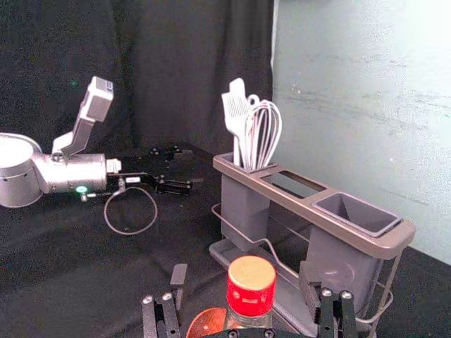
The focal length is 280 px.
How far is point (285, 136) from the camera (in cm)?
99.3
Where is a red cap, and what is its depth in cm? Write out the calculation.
Pixel: (251, 281)
Endpoints: (228, 285), (274, 287)
Apparent size = √((274 − 228)² + (287 − 285)²) = 46 px
Actual size ≈ 2.7 cm
Depth = focal length × actual size / apparent size = 280 × 2.7 / 46 = 16.4 cm
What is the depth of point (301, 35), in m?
0.84
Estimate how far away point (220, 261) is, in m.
0.41
